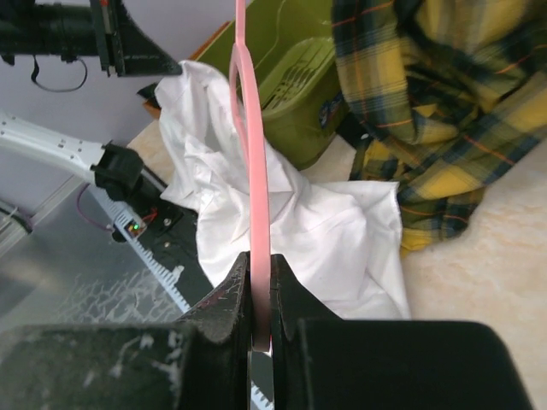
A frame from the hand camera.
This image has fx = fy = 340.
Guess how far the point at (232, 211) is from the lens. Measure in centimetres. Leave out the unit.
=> 52.9
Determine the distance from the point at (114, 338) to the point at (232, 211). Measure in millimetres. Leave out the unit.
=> 499
